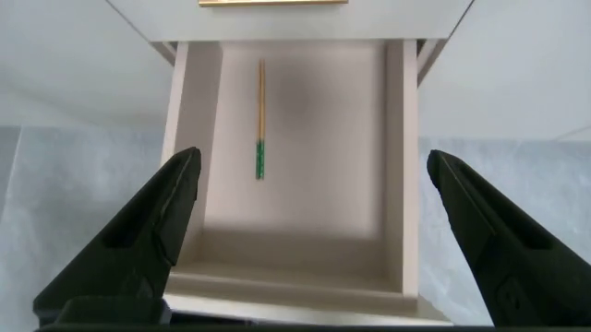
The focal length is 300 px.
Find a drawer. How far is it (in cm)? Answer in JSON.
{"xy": [167, 19], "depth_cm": 35.1}
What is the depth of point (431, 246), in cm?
81.9
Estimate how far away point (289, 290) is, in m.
0.405
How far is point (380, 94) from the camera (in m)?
0.523
